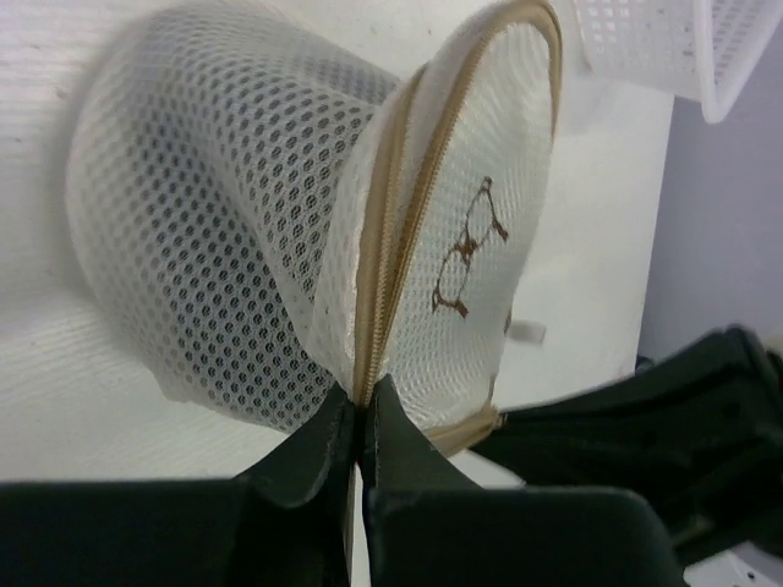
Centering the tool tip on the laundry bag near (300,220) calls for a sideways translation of 1.9 centimeters to the left.
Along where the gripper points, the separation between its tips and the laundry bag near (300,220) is 2.5 centimeters.
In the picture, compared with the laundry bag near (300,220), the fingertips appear lower.
